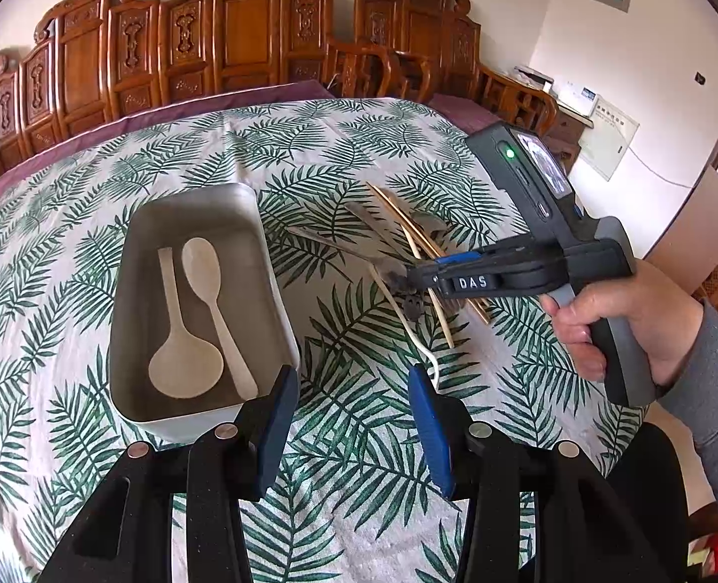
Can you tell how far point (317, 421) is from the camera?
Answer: 0.194 m.
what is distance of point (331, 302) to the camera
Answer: 0.258 m.
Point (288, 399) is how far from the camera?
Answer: 0.097 m.
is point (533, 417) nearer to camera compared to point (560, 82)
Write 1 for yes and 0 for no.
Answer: 1
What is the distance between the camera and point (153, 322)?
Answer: 0.214 m.
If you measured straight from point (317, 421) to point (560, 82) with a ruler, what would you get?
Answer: 2.086 m.
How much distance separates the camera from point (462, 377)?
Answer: 0.231 m.
